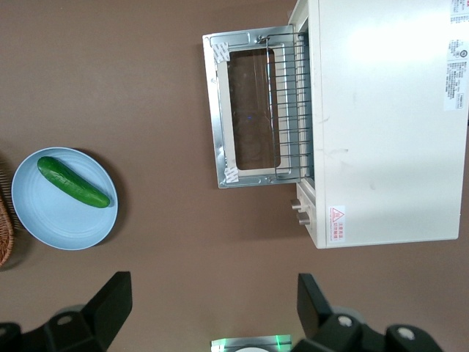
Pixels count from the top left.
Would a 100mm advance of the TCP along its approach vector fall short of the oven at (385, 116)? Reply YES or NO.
YES
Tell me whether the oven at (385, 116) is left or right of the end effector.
Right
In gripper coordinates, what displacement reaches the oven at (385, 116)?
Right 200mm, up 103mm and forward 225mm
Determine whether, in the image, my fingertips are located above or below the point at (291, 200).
Below
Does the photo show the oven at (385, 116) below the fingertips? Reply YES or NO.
NO
